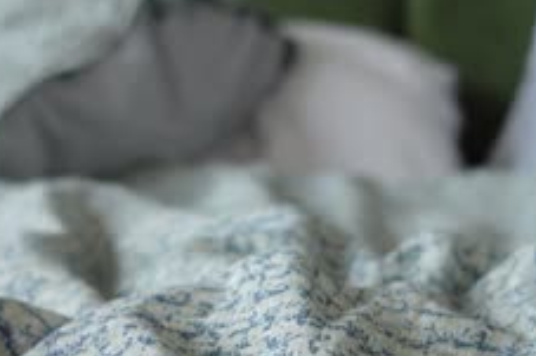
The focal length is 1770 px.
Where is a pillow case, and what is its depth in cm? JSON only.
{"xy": [357, 109], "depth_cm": 213.7}
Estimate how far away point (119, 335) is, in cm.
134.3
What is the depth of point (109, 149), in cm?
190.1
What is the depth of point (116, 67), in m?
1.908
